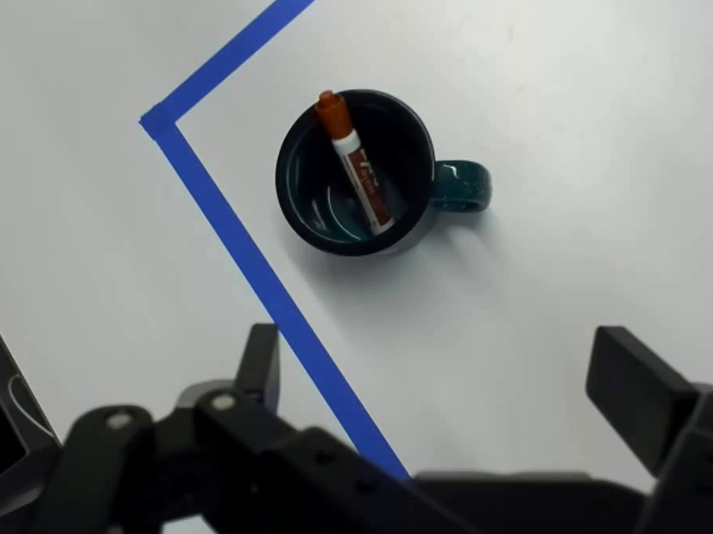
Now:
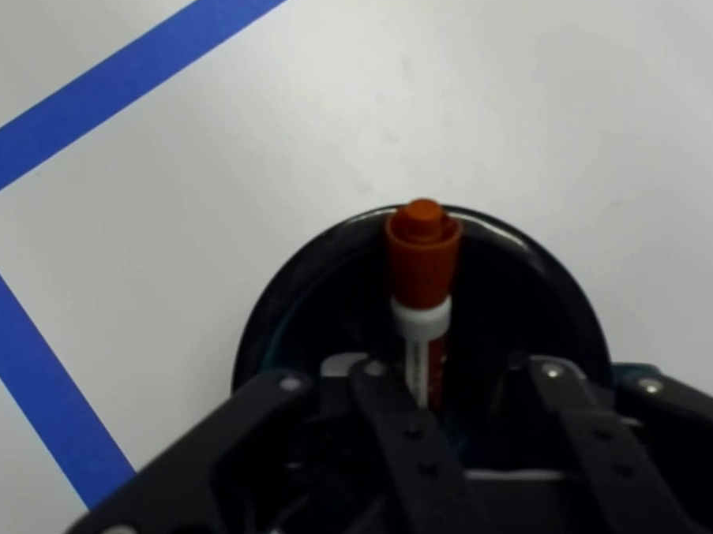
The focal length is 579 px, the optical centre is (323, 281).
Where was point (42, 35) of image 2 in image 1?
[208, 23]
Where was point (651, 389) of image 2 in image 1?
on the gripper
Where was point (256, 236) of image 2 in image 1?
hidden
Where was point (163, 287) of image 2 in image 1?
[268, 152]
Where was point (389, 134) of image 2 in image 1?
[388, 58]
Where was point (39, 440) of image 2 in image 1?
[213, 230]
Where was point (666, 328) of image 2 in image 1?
[550, 162]
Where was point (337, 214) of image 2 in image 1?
hidden
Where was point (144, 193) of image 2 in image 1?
[258, 103]
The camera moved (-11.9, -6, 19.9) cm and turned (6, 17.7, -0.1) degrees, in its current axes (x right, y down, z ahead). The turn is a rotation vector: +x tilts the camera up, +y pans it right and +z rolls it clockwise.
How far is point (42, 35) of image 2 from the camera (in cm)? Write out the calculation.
Same point in image 1: (208, 23)
Lens distortion: small
Corrected for the turn = (208, 23) rotated by (-6, -17.7, 0.1) degrees = (13, 67)
Shift in y = 67 - 35 = 32 px
Pixels from centre = 67 - 281 = -214 px
Depth = (focal length * move down - pixels from centre * move ahead) / shift = (579 * (-6) - (-214) * 19.9) / 32 = (-3474 - (-4258.6)) / 32 = 784.6 / 32 = 24.5 cm
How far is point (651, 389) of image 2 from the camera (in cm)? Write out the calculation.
Same point in image 1: it moves with the camera, so can't triangulate
Depth ~ 11.8 cm
